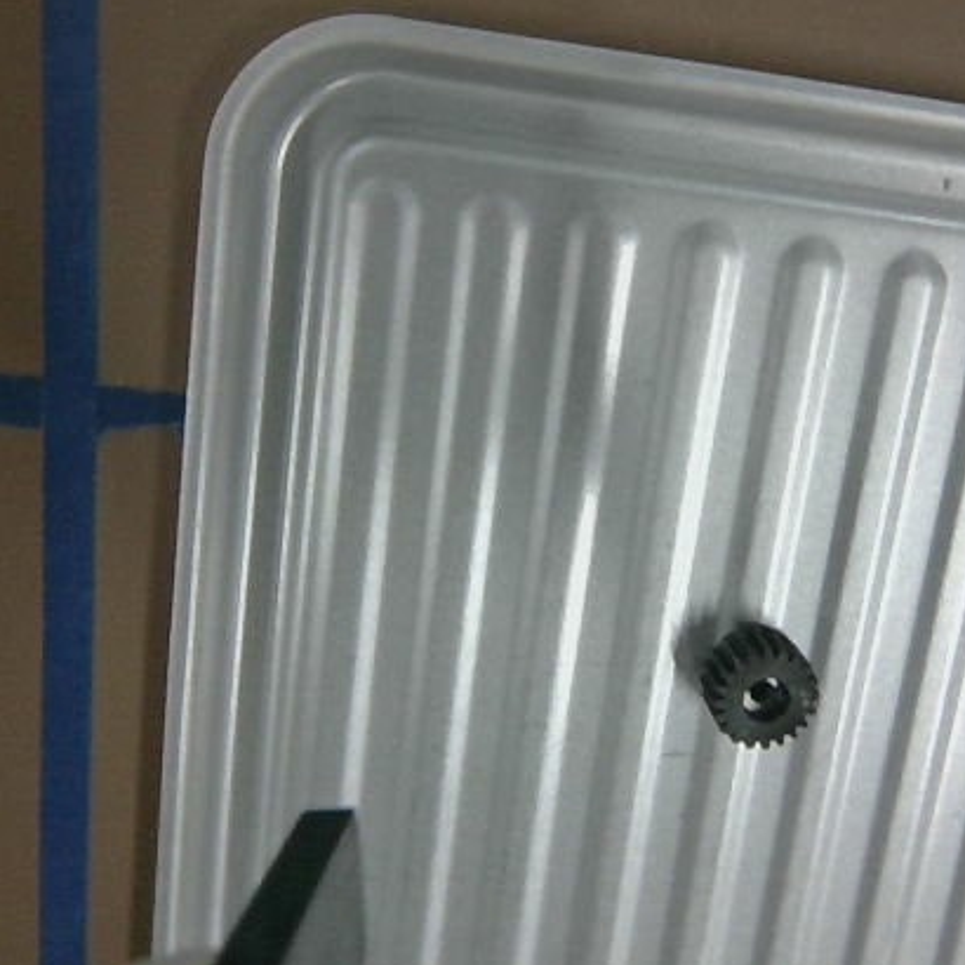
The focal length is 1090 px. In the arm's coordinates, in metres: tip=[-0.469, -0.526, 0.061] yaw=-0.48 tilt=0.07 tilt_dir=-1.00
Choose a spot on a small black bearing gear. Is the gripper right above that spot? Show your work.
Small black bearing gear: pixel (759, 686)
Spot straight below the gripper: (646, 675)
Gap right in the picture ≈ 0.021 m
Gap up in the picture ≈ 0.000 m
Picture right, in the arm's axes = (cos(yaw), sin(yaw)) = (cos(-0.48), sin(-0.48)) = (0.887, -0.462)
Picture up, in the arm's axes = (-sin(yaw), cos(yaw)) = (0.462, 0.887)
Move = gap right × picture right + gap up × picture up = 0.021 × (0.887, -0.462) + 0.000 × (0.462, 0.887) = (0.019, -0.010) m
Target = tip + move = (-0.469, -0.526) + (0.019, -0.010) = (-0.450, -0.536) m
Length of the move = √(0.019² + (-0.010)²) = 0.021 m
Lined up (within 0.02 m)? 0.021 ≥ 0.02, so no
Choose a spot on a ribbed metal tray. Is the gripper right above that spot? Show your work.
Ribbed metal tray: pixel (603, 356)
Spot straight below the gripper: (646, 675)
Gap right in the picture ≈ -0.008 m
Gap up in the picture ≈ 0.065 m
Picture right, in the arm's axes = (cos(yaw), sin(yaw)) = (cos(-0.48), sin(-0.48)) = (0.887, -0.462)
Picture up, in the arm's axes = (-sin(yaw), cos(yaw)) = (0.462, 0.887)
Move = gap right × picture right + gap up × picture up = -0.008 × (0.887, -0.462) + 0.065 × (0.462, 0.887) = (0.023, 0.061) m
Target = tip + move = (-0.469, -0.526) + (0.023, 0.061) = (-0.446, -0.465) m
Length of the move = √(0.023² + 0.061²) = 0.065 m
Lined up (within 0.02 m)? 0.065 ≥ 0.02, so no
